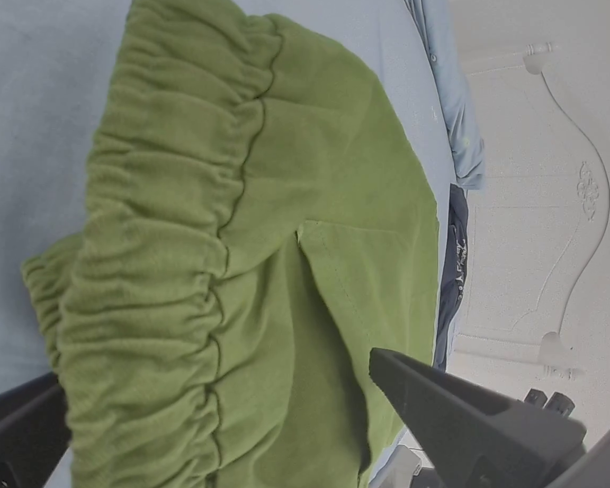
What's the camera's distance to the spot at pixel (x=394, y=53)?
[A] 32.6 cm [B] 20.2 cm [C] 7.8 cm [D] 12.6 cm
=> A
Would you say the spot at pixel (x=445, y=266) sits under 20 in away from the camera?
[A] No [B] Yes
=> A
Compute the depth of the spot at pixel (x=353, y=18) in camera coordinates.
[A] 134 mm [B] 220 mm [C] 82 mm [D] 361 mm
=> B
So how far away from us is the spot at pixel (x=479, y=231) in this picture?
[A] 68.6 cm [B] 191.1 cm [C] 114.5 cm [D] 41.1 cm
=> C
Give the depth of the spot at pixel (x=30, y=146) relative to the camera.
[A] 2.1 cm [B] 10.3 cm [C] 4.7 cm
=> C
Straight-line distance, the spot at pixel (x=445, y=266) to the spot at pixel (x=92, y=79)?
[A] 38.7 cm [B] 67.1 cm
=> B
